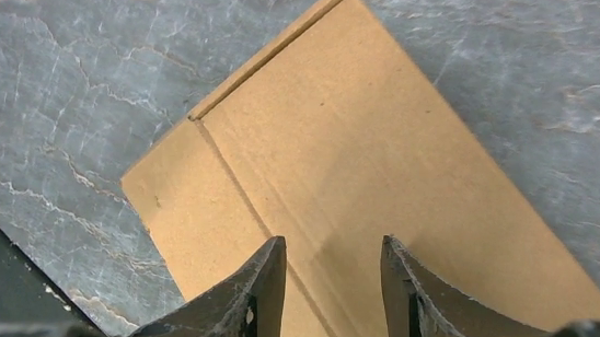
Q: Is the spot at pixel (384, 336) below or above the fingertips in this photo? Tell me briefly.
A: In the photo, the spot at pixel (384, 336) is below the fingertips.
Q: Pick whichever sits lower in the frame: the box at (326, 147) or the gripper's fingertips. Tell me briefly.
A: The gripper's fingertips are lower in the frame.
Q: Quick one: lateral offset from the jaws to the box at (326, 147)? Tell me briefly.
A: It's 0.2 centimeters left.
